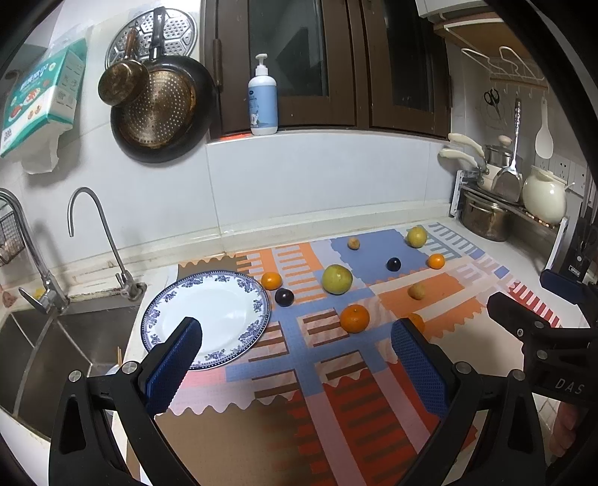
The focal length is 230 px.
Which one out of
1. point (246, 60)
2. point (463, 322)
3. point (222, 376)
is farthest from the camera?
point (246, 60)

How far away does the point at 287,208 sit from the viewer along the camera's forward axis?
518 mm

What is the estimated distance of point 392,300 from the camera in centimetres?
35.3

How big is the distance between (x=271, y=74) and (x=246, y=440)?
659 mm

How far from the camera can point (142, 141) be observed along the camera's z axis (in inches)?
12.57

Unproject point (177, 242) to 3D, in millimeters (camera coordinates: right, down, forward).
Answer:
(-270, -27, 475)

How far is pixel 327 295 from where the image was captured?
37.6cm

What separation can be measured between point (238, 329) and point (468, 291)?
414 millimetres

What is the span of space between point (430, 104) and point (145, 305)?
943mm

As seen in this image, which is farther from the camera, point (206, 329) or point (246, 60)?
point (246, 60)

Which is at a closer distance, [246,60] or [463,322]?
[463,322]

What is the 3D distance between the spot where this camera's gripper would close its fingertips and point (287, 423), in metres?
0.160

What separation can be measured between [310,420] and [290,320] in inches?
6.17

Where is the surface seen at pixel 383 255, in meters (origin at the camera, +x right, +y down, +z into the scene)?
(0.190, 0.002, 0.474)

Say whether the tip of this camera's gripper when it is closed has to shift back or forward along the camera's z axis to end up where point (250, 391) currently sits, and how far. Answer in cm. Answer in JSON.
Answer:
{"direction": "forward", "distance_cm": 10.2}

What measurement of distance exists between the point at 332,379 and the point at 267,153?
16.63 inches

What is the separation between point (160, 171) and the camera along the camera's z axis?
1.292 feet

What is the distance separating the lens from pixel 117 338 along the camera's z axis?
11.88 inches

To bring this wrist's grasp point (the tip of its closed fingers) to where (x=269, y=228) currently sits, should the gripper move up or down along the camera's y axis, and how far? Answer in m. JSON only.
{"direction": "up", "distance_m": 0.093}

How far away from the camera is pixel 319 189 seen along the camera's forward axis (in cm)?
51.6

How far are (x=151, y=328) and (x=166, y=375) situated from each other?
302mm

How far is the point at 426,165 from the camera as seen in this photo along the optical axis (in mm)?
555

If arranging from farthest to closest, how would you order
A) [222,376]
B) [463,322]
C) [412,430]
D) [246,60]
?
[246,60] → [463,322] → [222,376] → [412,430]

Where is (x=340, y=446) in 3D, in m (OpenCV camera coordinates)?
(0.045, 0.194, 0.168)

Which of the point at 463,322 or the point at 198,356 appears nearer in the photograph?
the point at 198,356

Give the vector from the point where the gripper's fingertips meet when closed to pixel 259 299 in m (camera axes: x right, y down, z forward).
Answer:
(-0.059, 0.037, 0.227)

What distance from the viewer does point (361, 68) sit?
0.436 m
